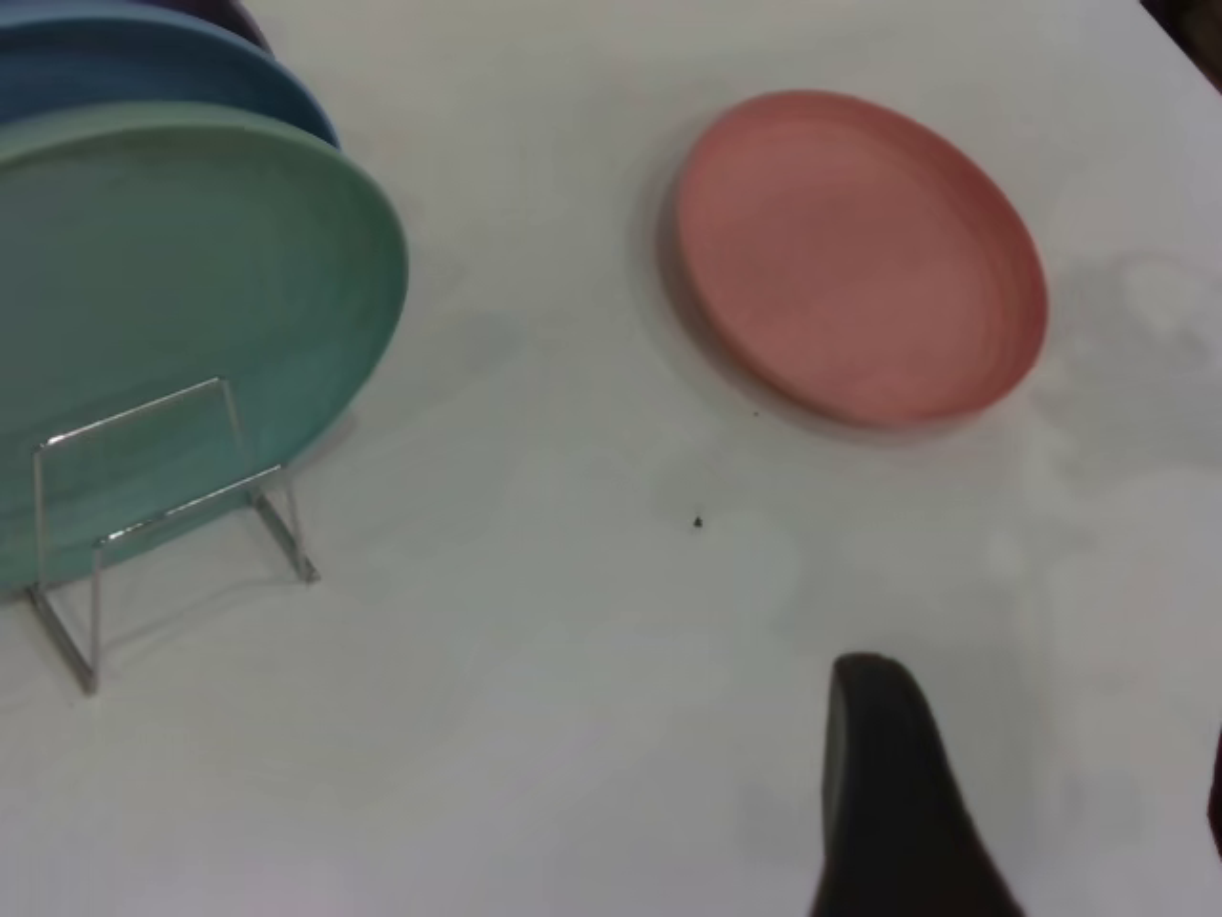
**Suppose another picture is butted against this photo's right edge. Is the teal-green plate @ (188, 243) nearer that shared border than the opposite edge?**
no

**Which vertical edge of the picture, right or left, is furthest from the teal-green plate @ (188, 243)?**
right

